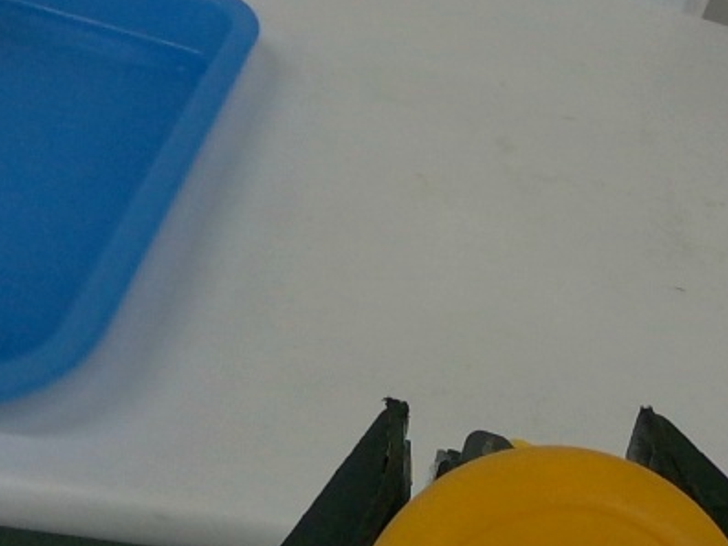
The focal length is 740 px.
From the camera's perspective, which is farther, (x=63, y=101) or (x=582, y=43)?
(x=582, y=43)

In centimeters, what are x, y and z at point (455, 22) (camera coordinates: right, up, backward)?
(6.2, 16.9, -49.1)

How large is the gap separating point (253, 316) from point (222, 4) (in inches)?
7.12

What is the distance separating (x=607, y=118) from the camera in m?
0.451

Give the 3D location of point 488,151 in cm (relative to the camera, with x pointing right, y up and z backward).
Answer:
(7.0, 6.8, -40.4)

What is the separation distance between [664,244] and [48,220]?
29.6 centimetres

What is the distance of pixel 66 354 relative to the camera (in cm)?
23.8

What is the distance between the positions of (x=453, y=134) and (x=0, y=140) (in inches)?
8.59

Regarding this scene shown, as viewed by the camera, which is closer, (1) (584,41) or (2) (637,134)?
(2) (637,134)

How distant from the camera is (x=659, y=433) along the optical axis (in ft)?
0.288

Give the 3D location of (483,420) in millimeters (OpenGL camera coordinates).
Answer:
(47, -59, -288)

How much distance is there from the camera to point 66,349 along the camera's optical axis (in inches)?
9.43

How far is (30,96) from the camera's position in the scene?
35.6cm

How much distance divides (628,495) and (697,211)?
38.6 centimetres

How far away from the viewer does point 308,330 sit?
30.1 centimetres

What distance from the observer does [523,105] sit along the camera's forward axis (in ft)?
1.447

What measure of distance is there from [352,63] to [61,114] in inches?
6.32

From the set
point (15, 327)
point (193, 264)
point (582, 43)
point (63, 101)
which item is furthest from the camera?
point (582, 43)

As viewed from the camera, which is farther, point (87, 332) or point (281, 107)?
point (281, 107)

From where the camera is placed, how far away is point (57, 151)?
338 millimetres

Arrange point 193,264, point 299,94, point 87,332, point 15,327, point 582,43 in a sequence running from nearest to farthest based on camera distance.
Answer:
point 87,332 → point 15,327 → point 193,264 → point 299,94 → point 582,43

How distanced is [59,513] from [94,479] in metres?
0.014

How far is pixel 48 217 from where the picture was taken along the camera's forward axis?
0.313 meters
